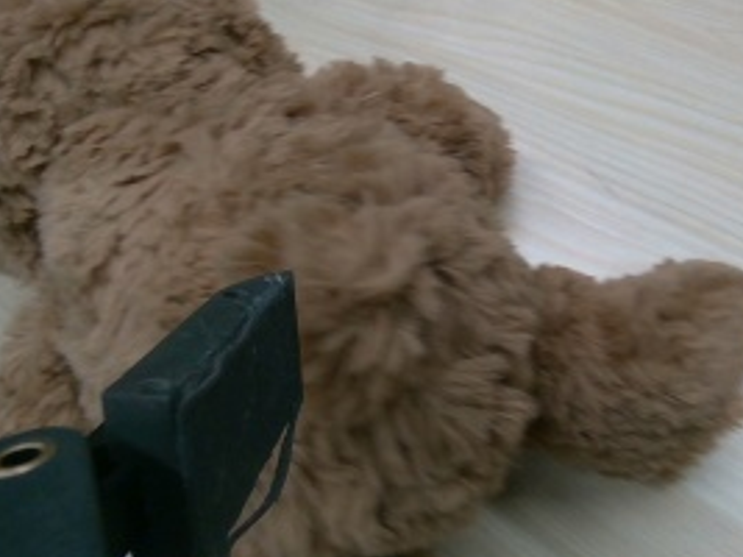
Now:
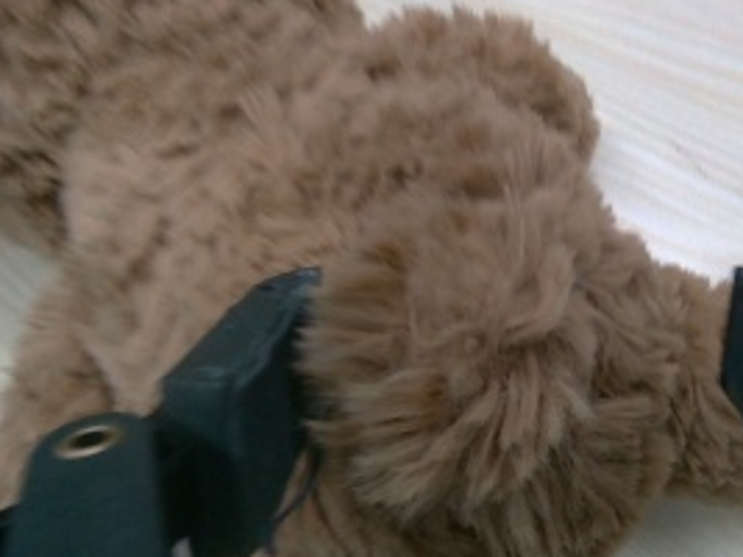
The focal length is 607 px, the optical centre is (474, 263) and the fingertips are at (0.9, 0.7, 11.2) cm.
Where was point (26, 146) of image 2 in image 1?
[8, 183]
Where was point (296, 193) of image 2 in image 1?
[220, 207]
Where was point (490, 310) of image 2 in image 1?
[344, 275]
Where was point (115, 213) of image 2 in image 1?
[79, 232]
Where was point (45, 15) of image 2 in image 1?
[25, 77]
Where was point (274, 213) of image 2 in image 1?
[205, 224]
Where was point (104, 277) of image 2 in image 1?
[70, 284]
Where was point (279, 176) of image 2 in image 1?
[208, 195]
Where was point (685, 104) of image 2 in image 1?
[598, 135]
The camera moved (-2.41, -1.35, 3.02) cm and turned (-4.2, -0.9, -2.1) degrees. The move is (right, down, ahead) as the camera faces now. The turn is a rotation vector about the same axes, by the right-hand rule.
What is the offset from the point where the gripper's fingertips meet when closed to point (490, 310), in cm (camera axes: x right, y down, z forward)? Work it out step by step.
Match in image 1: (344, 275)
Lens distortion: small
With the camera's turn undone = (344, 275) rotated by (4.2, 0.9, 2.1) degrees = (354, 226)
Disparity in x = 354 − 490 = -136 px
Pixels from centre = 354 − 474 = -120 px
Depth = (focal length × move right − pixels from centre × move ahead) ÷ disparity = (607 × (-2.41) − (-120) × 3.02) ÷ (-136) = (-1462.87 − (-362.4)) ÷ (-136) = -1100.47 ÷ (-136) = 8.1 cm
Right of the camera = (x − centre x) × depth ÷ focal length = (490 − 474) × 8.1 ÷ 607 = 0.2 cm
Down from the camera = (y − centre y) × depth ÷ focal length = (310 − 263) × 8.1 ÷ 607 = 0.6 cm
From the fingertips = (right, down, depth) − fingertips = (0.2, 0.6, 8.1) − (0.9, 0.7, 11.2) = (-0.7, -0.1, -3.1) cm
Between the fingers? maybe
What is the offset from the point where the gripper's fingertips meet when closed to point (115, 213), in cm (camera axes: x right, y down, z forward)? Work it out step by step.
Match in image 1: (79, 232)
Lens distortion: small
With the camera's turn undone = (79, 232) rotated by (4.2, 0.9, 2.1) degrees = (92, 173)
Disparity in y = 173 − 213 = -40 px
Pixels from centre = 173 − 263 = -90 px
Depth = (focal length × move down − pixels from centre × move ahead) ÷ disparity = (607 × (-1.35) − (-90) × 3.02) ÷ (-40) = (-819.45 − (-271.8)) ÷ (-40) = -547.65 ÷ (-40) = 13.7 cm
Right of the camera = (x − centre x) × depth ÷ focal length = (115 − 474) × 13.7 ÷ 607 = -8.1 cm
Down from the camera = (y − centre y) × depth ÷ focal length = (213 − 263) × 13.7 ÷ 607 = -1.1 cm
From the fingertips = (right, down, depth) − fingertips = (-8.1, -1.1, 13.7) − (0.9, 0.7, 11.2) = (-9.0, -1.8, 2.5) cm
Between the fingers? no
